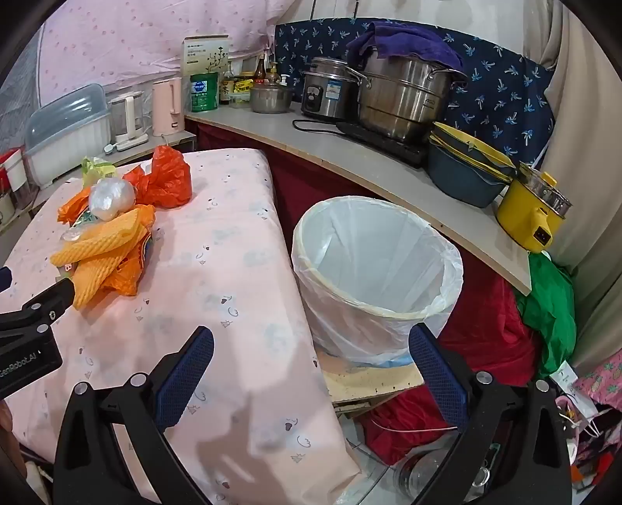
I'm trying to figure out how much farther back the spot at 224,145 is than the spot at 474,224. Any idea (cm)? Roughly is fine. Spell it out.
Thirty-seven centimetres.
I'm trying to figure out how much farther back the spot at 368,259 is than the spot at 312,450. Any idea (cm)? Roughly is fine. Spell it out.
Thirty-three centimetres.
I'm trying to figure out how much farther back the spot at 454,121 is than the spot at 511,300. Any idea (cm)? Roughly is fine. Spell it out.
Twenty-seven centimetres.
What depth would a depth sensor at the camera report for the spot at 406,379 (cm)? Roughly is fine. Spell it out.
Forty-four centimetres.
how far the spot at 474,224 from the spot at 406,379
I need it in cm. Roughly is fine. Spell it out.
Thirty-five centimetres.
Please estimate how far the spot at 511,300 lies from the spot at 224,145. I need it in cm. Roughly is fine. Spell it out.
One hundred two centimetres.
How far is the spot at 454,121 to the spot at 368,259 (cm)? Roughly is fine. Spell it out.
Seventy-four centimetres.
